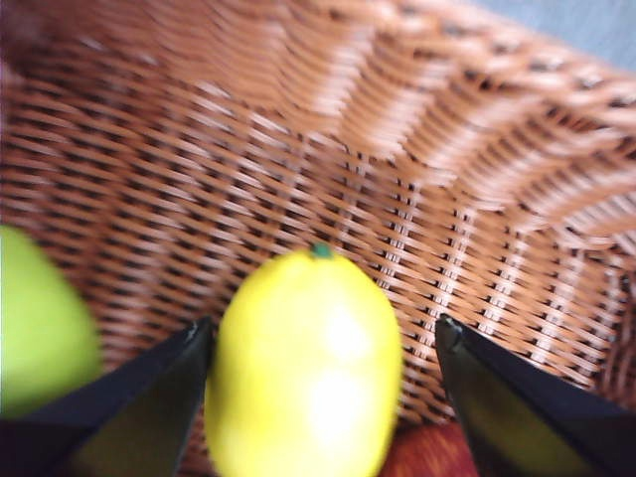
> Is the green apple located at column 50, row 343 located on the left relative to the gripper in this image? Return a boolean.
true
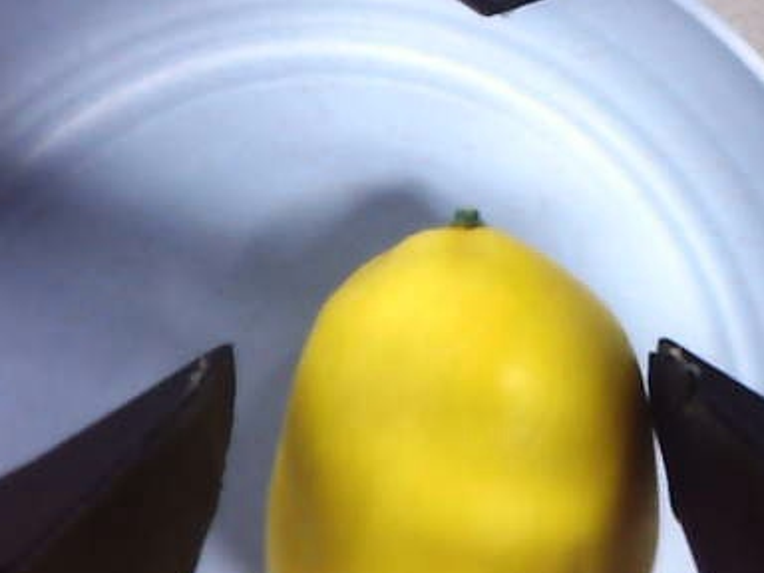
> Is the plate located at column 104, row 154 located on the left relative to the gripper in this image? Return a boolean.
true
